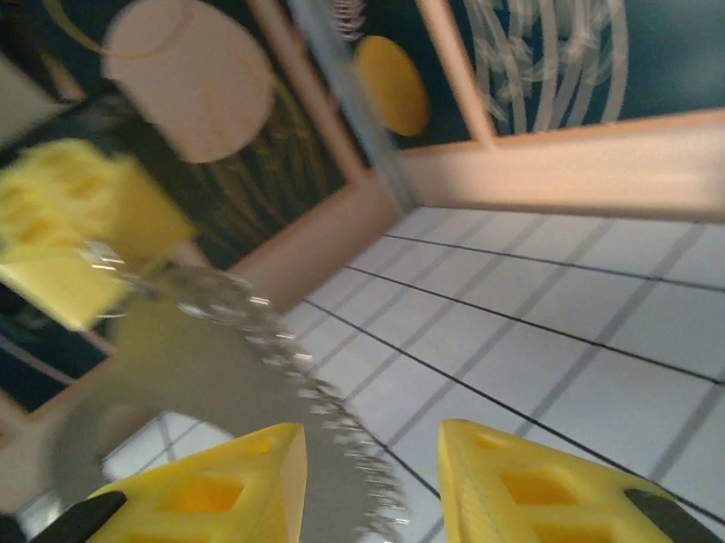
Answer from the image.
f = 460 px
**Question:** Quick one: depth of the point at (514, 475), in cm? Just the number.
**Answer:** 6.9

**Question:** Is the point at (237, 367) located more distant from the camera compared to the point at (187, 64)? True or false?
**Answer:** false

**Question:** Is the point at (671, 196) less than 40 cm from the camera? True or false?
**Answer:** false

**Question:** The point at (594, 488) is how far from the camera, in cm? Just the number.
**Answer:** 6.3

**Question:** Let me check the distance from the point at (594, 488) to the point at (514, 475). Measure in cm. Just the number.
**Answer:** 1.1

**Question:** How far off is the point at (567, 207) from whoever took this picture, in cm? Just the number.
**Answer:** 65.1

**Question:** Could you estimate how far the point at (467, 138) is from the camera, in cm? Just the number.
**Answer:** 72.7

